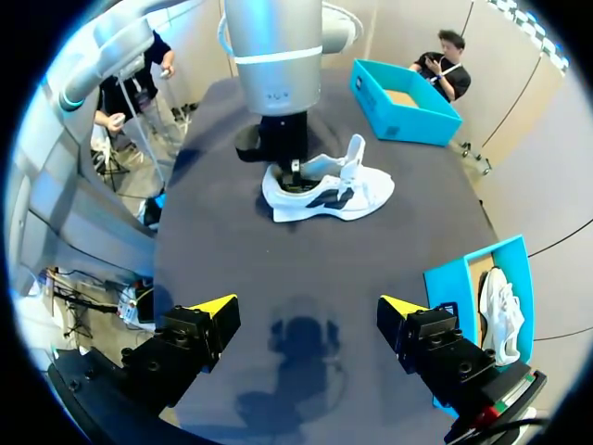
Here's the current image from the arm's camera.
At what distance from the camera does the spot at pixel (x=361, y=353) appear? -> ~322 millimetres
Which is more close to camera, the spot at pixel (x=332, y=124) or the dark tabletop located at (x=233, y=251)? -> the dark tabletop located at (x=233, y=251)
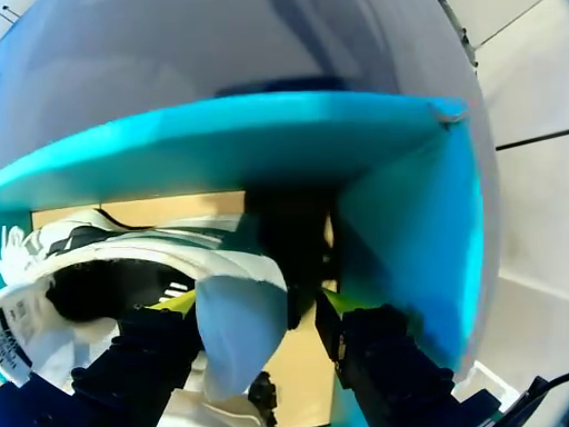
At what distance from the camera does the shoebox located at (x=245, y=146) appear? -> ~61 millimetres
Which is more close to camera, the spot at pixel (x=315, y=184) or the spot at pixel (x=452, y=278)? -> the spot at pixel (x=452, y=278)
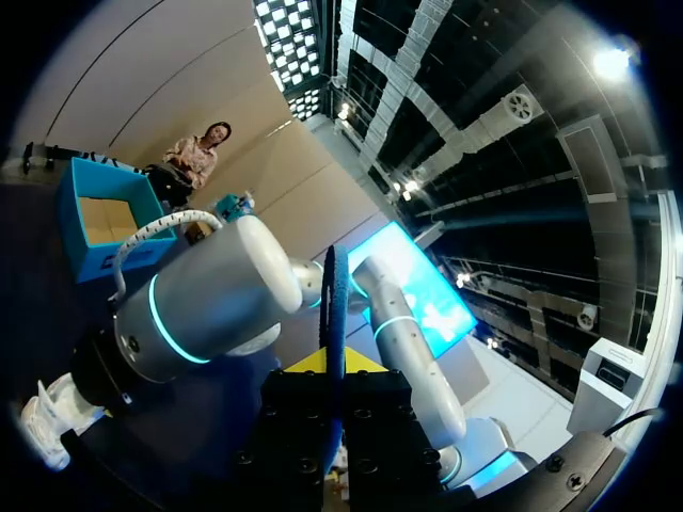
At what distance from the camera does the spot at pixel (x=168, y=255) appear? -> ~688 millimetres
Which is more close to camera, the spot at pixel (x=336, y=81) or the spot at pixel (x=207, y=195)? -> the spot at pixel (x=207, y=195)
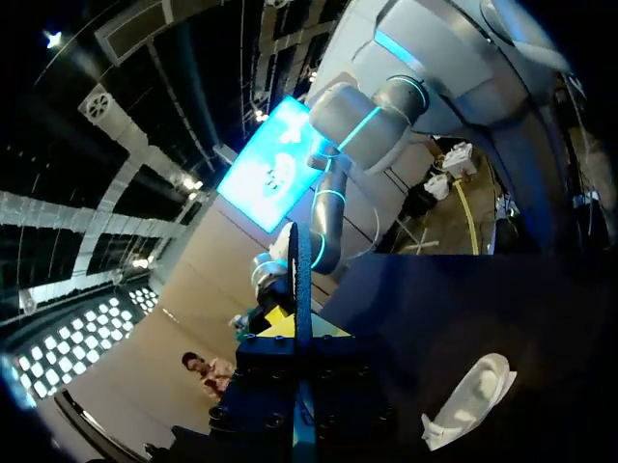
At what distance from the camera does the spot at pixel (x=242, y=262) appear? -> ~2205 millimetres
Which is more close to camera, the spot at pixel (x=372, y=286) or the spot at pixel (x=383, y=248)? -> the spot at pixel (x=372, y=286)
